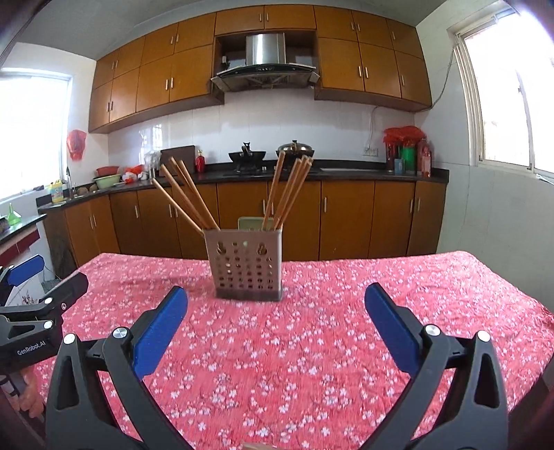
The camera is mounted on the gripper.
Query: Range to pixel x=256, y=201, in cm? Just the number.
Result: 155.2
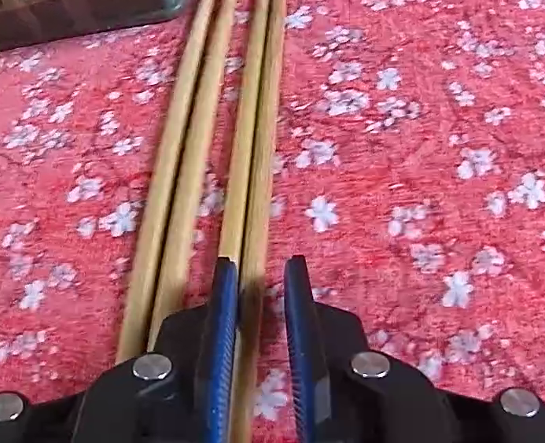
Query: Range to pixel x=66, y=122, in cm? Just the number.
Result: 18.4
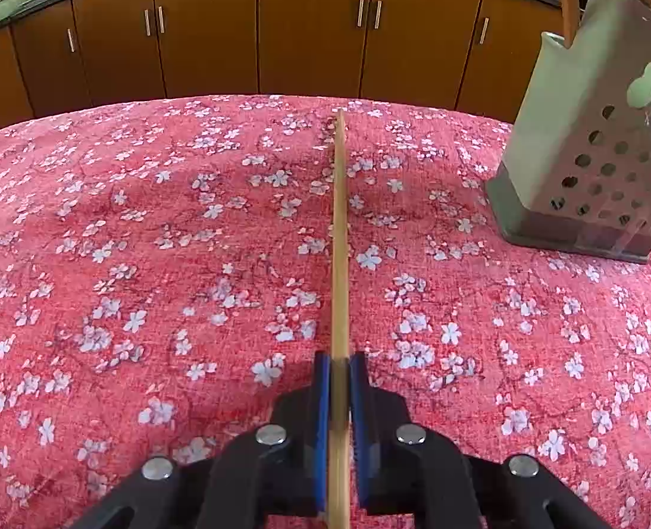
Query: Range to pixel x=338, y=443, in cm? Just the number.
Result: 10.9
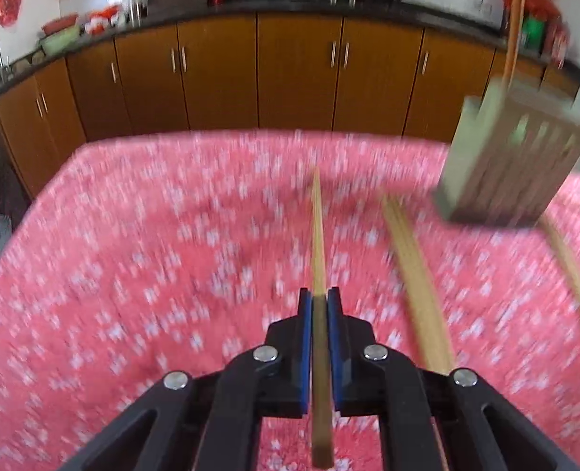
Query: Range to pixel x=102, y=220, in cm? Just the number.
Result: 24.8
